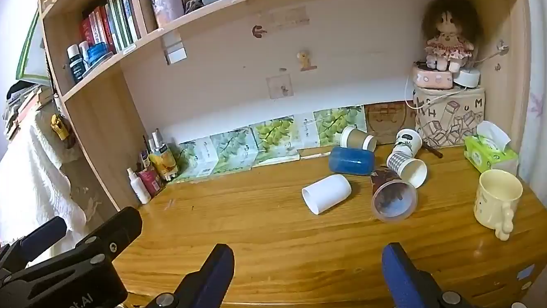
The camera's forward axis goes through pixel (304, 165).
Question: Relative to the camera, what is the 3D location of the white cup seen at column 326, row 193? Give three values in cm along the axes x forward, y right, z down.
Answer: (51.8, 3.6, 2.8)

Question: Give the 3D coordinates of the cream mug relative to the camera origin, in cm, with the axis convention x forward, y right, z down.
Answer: (39.4, 37.6, 1.9)

